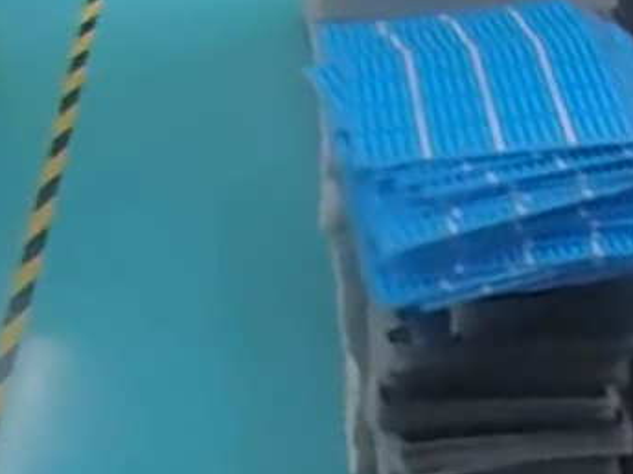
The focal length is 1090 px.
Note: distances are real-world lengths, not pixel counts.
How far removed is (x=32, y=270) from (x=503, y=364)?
116.9 centimetres

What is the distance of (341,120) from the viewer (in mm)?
1016

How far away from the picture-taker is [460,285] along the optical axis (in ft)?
3.284

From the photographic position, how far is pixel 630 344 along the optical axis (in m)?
1.091

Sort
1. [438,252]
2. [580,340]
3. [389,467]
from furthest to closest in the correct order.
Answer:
[389,467]
[580,340]
[438,252]

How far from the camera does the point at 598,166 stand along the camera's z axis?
970mm

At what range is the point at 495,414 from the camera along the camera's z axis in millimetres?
1172

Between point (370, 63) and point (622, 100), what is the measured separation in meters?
0.251

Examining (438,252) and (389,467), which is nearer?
(438,252)

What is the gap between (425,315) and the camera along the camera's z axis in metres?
1.039

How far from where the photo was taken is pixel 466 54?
104.6cm

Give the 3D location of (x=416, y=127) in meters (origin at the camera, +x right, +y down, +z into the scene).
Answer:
(0.093, -0.102, 1.008)

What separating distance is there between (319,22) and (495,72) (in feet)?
0.964

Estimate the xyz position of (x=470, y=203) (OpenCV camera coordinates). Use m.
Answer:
(0.137, -0.030, 0.972)

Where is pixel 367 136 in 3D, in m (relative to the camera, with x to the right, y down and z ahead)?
(0.046, -0.092, 1.006)

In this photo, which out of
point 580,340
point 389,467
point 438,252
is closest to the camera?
point 438,252

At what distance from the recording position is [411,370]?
111.9 cm

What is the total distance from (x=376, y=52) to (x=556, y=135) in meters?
0.211

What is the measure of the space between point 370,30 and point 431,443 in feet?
1.482

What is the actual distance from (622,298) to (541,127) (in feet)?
0.625

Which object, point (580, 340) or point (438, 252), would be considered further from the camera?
point (580, 340)

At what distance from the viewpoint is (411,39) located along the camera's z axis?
1.103m
